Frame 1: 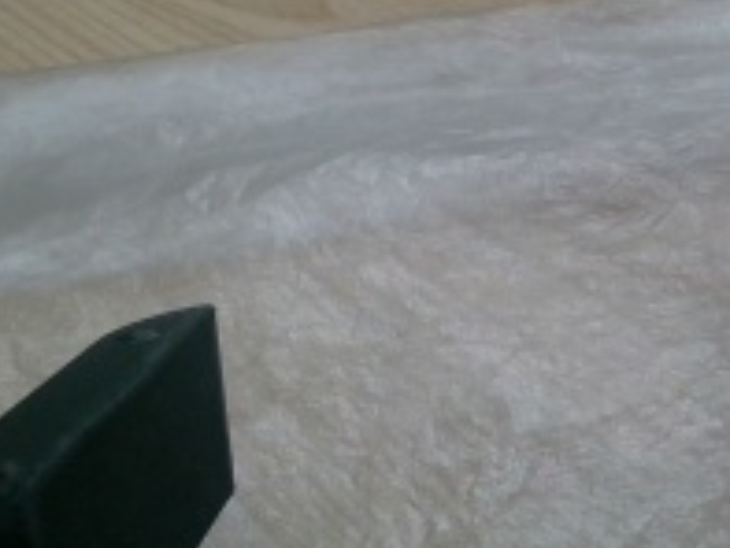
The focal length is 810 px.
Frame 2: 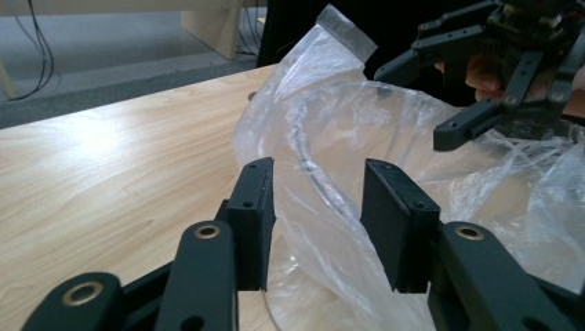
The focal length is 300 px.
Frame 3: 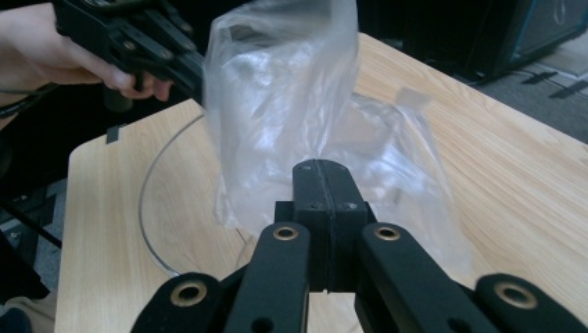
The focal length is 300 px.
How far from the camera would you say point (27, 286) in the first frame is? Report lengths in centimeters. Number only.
16.1
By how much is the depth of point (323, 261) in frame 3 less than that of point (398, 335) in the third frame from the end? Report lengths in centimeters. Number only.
5.7
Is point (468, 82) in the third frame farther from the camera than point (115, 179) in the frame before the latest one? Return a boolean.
true
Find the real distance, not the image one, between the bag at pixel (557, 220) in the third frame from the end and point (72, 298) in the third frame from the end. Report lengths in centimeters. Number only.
9.0
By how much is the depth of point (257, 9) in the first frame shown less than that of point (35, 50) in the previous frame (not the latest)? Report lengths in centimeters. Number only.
133.0
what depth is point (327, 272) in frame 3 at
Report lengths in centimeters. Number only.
8.3
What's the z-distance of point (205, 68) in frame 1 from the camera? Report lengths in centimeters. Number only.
18.0
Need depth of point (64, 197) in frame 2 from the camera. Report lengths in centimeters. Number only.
27.0
